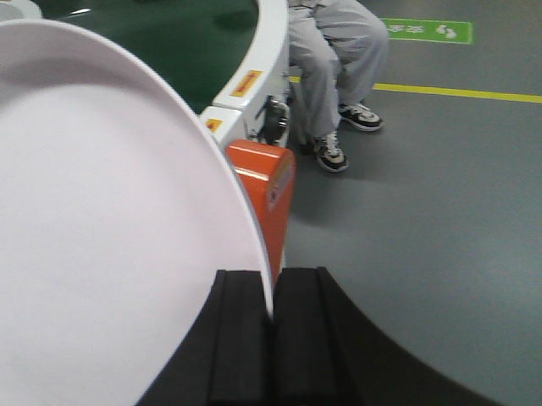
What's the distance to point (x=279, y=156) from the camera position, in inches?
23.8 inches
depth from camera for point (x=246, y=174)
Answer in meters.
0.560 meters
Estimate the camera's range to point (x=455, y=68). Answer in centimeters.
216.2 centimeters
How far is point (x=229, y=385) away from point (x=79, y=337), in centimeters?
10.3 centimeters
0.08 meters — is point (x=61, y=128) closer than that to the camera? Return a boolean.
false
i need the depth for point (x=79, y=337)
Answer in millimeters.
157 millimeters
